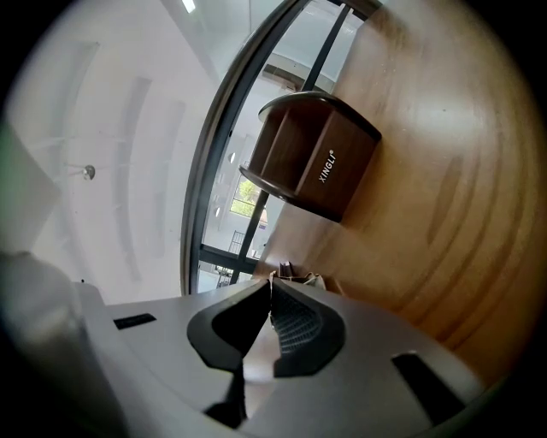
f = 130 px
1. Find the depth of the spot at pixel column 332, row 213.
0.145 meters
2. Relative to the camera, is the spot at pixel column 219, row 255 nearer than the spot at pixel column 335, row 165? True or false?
False
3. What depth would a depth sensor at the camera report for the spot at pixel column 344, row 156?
0.121 meters
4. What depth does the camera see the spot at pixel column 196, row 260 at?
0.474 meters
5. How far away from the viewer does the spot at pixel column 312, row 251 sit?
0.187 meters
